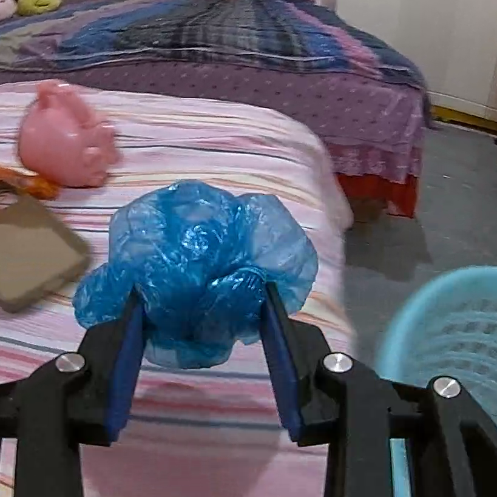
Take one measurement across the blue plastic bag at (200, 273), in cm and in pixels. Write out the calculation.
Actual size ~ 6.6 cm
Opposite edges: (156, 363), (239, 196)
Size in pixels = sqrt((239 - 156)**2 + (363 - 196)**2) = 186 px
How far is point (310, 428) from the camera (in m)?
0.063
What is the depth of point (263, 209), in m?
0.132
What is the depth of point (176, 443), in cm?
13.7
